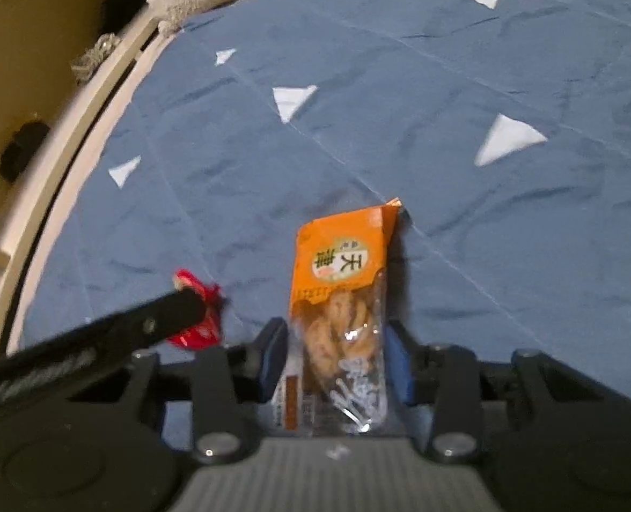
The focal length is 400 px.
Operator: Let me know the depth of the orange snack packet @ (340, 286).
Robot: 14.4 centimeters.
Operator: Work out how far point (462, 200) is from the camera's viewpoint.
Robot: 20.1 centimeters.
Operator: More than 7.1 centimeters between the camera and point (449, 341)? True or false?
Robot: True.
Operator: Camera-to-point (368, 426) range?
Robot: 11.9 centimeters.
Operator: How far does point (475, 12) lie from the point of view of this shot?
Robot: 25.3 centimeters.
